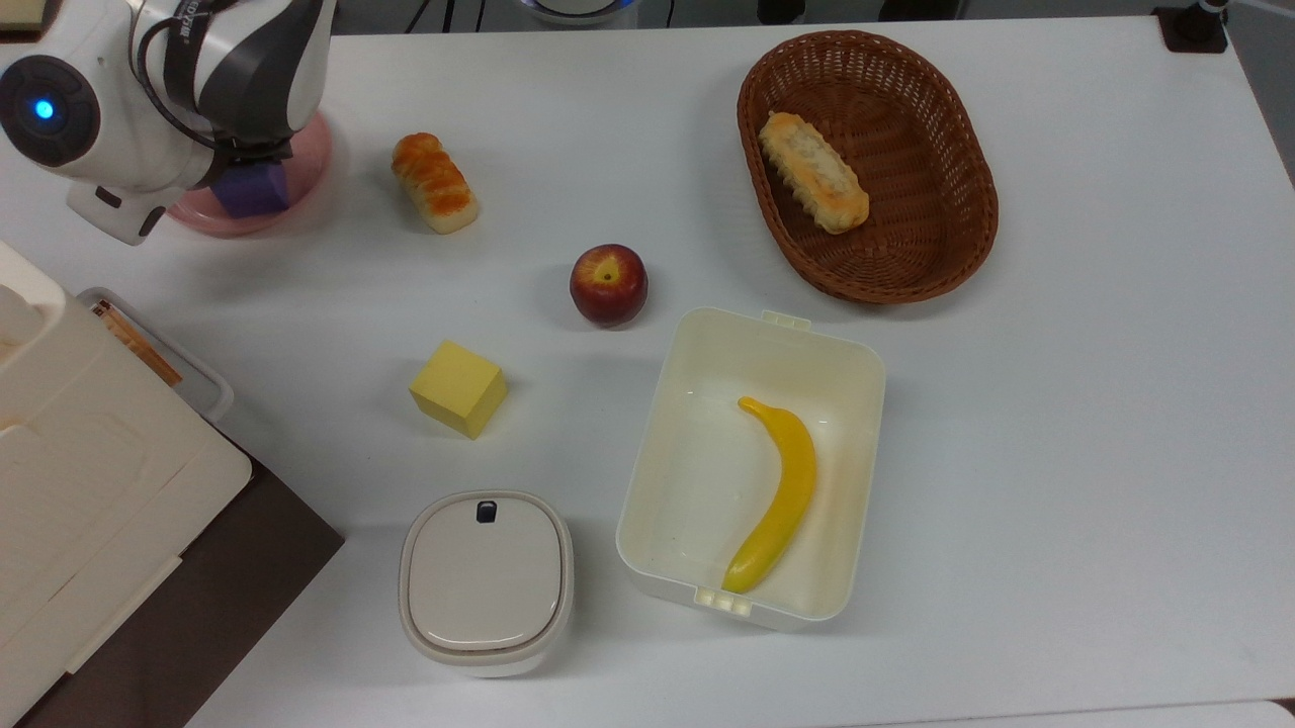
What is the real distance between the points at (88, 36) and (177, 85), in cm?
5.9
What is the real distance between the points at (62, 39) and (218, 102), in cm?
9.7
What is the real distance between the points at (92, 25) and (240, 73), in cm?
9.4
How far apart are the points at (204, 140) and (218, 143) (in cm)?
5.0
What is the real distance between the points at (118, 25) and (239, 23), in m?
0.08
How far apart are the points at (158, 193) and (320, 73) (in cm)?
18.6
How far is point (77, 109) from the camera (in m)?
0.59
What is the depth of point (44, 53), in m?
0.58
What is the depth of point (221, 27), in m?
0.62
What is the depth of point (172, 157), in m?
0.70
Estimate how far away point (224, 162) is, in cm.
80.7
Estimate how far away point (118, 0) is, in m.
0.61
